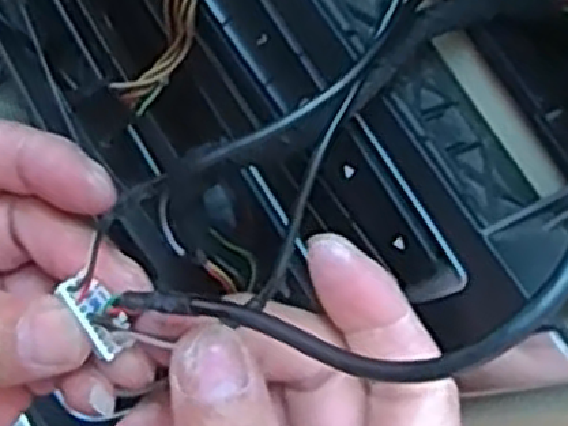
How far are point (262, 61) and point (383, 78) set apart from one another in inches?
1.67

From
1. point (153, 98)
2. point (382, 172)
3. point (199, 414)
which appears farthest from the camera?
point (153, 98)

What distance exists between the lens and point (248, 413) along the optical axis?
218 mm

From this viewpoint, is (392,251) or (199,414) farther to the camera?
(392,251)

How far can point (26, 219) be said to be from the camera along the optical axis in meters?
0.256

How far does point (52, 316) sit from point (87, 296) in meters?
0.011

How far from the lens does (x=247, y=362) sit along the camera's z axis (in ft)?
0.724

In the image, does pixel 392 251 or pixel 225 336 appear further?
pixel 392 251

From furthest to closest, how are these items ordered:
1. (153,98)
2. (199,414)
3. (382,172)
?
1. (153,98)
2. (382,172)
3. (199,414)

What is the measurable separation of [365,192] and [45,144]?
0.081m

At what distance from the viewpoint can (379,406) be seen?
242 mm

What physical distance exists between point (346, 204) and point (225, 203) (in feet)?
0.151

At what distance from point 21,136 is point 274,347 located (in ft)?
0.269

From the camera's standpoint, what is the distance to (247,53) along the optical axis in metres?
0.261

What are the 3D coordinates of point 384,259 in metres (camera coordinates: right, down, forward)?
(0.025, 0.011, 0.248)

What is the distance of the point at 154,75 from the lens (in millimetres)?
284

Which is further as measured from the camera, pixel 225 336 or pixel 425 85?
pixel 425 85

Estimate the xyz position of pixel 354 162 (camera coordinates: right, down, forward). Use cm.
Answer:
(1.8, -1.3, 24.9)

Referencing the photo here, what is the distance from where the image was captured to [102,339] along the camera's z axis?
0.235 meters

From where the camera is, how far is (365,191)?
0.248 m

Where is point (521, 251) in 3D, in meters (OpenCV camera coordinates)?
(0.055, 0.009, 0.236)

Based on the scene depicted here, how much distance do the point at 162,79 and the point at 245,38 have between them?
36 mm

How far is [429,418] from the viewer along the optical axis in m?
0.236
